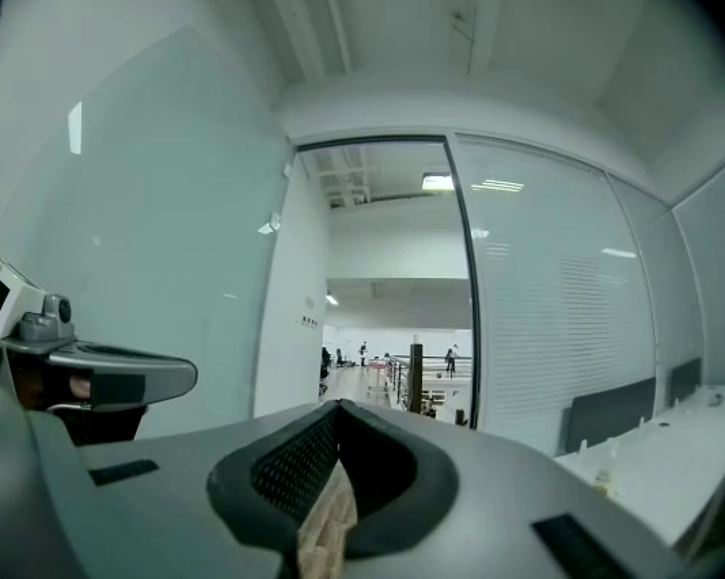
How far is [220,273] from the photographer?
0.830 m

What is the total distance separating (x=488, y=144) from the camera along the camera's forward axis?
94.3 cm

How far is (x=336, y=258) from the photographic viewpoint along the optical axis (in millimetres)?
2914

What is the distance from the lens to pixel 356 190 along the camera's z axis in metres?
2.791

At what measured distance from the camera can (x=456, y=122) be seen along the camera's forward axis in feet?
3.252

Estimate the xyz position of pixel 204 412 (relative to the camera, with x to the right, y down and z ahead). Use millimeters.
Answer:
(-707, 560, 677)

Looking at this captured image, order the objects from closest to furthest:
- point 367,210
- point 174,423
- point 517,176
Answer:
point 174,423 < point 517,176 < point 367,210

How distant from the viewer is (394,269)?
2745mm

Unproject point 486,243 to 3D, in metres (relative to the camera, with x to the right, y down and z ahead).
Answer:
(0.521, -0.195, 0.793)

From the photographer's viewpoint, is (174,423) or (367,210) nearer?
(174,423)

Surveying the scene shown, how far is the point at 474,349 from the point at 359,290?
259.1 centimetres

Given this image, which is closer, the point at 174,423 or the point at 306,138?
the point at 174,423

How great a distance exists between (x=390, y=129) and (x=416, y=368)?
2299 mm

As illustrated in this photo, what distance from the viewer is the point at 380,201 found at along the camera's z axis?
3.038 metres

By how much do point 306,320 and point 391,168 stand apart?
215.1 cm

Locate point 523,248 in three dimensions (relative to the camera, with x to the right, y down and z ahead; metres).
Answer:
(0.700, -0.180, 0.775)

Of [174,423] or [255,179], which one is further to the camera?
[255,179]

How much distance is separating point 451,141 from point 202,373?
5.563 feet

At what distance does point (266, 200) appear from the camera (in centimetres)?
96.7

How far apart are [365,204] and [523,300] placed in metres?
2.779

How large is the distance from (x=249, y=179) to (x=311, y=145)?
0.419 m

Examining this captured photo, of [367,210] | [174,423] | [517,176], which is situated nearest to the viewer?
[174,423]

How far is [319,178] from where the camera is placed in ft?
8.281
